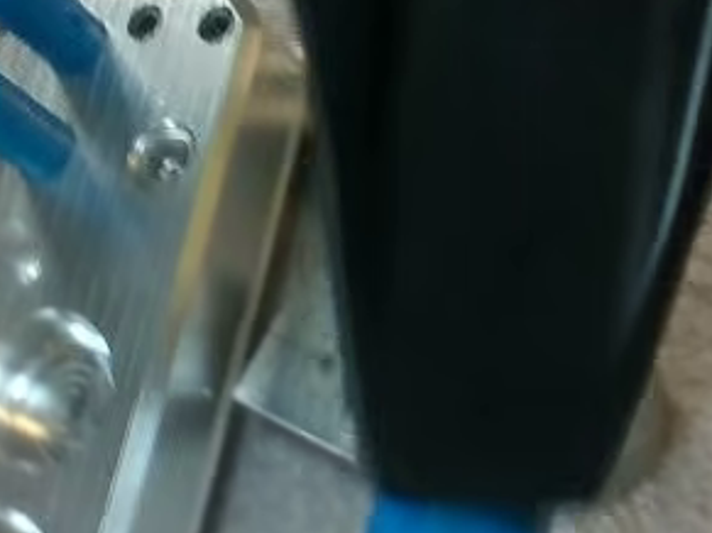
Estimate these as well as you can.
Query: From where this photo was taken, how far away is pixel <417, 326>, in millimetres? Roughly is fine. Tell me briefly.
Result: 112 mm.
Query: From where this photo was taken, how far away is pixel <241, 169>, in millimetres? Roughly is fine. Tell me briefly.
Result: 386 mm.
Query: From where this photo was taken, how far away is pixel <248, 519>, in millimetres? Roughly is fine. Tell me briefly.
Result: 402 mm.
